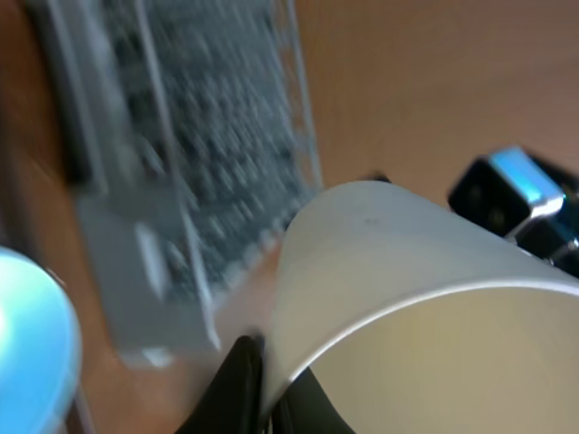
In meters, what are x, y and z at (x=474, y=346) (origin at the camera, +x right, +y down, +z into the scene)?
(0.051, 0.036, 0.111)

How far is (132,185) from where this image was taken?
296 millimetres

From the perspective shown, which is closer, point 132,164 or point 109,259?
point 132,164

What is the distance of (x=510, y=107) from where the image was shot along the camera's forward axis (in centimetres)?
78.5

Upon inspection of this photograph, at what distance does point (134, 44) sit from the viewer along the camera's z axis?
0.27 m

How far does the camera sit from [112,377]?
0.34m

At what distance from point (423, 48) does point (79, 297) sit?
746 millimetres

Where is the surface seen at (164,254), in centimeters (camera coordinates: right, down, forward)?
(-10.0, 3.0, 30.7)

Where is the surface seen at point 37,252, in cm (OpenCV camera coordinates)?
(-18.5, 2.6, 27.4)

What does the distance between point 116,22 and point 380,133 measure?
2.137ft

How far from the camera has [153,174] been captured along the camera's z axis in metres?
0.29

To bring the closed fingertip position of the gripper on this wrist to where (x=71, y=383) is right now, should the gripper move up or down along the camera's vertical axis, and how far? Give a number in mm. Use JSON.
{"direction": "down", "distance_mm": 97}

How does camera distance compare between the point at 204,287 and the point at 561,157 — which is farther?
the point at 561,157

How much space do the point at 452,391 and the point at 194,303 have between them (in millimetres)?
235

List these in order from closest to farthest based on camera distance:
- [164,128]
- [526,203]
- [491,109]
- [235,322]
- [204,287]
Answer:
[526,203] → [164,128] → [204,287] → [235,322] → [491,109]

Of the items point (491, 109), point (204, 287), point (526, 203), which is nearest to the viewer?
point (526, 203)

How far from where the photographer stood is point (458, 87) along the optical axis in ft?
2.58

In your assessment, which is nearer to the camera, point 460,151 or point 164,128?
point 164,128

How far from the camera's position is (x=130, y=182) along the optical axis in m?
0.30

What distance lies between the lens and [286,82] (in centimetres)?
67.8

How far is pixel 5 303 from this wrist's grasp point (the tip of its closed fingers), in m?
0.22

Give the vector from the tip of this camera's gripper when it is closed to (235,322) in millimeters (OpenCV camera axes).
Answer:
(-74, 126, 494)

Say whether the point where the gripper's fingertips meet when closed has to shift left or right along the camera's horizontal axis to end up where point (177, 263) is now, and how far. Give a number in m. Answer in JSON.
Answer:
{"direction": "left", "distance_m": 0.081}

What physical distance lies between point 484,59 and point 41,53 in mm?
752

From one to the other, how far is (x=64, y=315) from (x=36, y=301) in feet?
0.06

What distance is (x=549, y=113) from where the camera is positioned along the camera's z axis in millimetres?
777

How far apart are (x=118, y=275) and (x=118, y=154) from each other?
102mm
